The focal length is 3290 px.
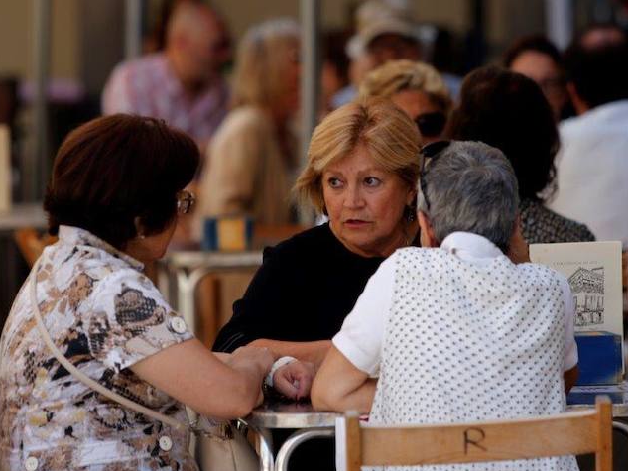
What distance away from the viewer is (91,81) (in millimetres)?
24428

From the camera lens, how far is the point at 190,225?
15221 mm

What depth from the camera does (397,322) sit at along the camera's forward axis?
5680 millimetres

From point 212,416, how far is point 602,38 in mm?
8249

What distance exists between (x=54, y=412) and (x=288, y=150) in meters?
8.79

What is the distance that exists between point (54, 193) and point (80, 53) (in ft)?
60.3

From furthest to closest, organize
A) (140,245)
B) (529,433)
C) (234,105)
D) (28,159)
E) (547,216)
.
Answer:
(28,159)
(234,105)
(547,216)
(140,245)
(529,433)

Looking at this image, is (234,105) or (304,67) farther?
(234,105)

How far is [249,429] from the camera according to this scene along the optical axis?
6718mm

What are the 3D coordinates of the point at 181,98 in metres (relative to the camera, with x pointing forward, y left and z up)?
(15.71, 0.63, 0.65)

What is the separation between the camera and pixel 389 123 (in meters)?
7.39

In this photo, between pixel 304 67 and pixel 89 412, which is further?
pixel 304 67

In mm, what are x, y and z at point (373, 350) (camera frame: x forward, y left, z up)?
(5833, -105, -204)

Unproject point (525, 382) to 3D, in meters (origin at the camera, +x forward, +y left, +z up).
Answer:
(5.67, -0.36, -0.25)

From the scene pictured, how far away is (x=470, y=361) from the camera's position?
18.4 ft

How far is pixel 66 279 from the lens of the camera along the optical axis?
618 centimetres

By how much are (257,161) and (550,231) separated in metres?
5.45

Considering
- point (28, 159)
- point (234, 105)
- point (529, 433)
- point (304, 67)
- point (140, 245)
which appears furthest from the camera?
point (28, 159)

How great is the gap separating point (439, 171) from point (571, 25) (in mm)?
15067

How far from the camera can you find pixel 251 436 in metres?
6.82

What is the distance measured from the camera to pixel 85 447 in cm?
609

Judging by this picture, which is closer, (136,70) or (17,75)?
(136,70)

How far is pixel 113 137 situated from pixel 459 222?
743mm
